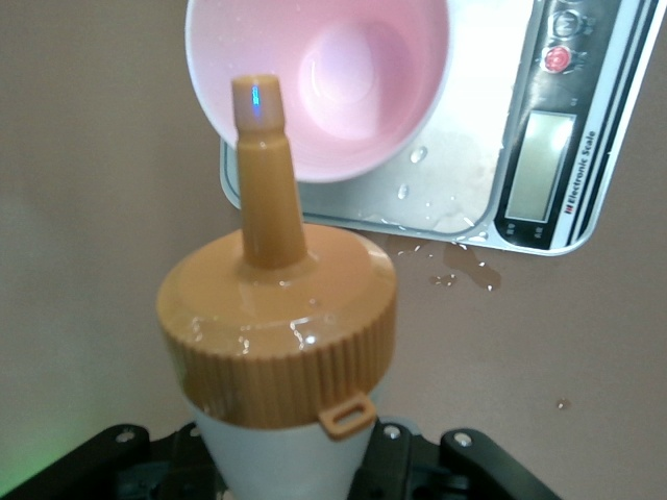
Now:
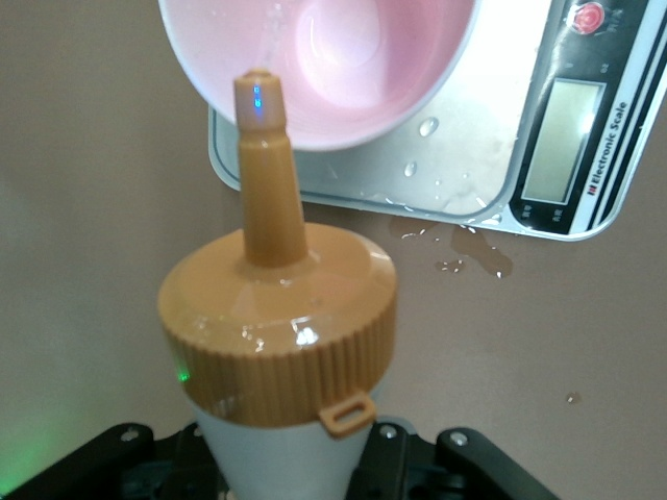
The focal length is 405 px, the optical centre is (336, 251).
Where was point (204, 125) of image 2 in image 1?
[216, 154]
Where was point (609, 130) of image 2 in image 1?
[581, 156]
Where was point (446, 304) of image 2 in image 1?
[440, 316]
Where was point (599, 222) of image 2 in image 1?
[577, 238]
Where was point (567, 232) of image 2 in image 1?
[548, 248]
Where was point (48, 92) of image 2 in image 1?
[72, 124]
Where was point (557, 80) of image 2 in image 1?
[532, 112]
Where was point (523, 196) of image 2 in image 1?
[507, 215]
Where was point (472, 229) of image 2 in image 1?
[463, 246]
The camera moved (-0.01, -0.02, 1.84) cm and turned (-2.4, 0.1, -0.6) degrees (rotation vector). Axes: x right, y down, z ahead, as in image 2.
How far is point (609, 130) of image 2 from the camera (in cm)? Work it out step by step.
In image 1: (581, 156)
Lens distortion: small
Without the rotation = (581, 156) rotated by (2.4, -0.1, 0.6) degrees = (584, 141)
Parallax in x = 584 − 609 = -25 px
Pixels from centre = 584 − 336 = 248 px
Depth = (focal length × move right − pixels from centre × move ahead) ÷ parallax = (405 × (-0.01) − 248 × 1.84) ÷ (-25) = (-4.05 − 456.32) ÷ (-25) = -460.37 ÷ (-25) = 18.4 cm
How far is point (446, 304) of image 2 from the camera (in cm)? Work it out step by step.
In image 1: (440, 316)
Lens distortion: small
Without the rotation = (440, 316) rotated by (2.4, -0.1, 0.6) degrees = (438, 300)
Parallax in x = 438 − 446 = -8 px, too small to triangulate
Depth by eye ≈ 24.3 cm
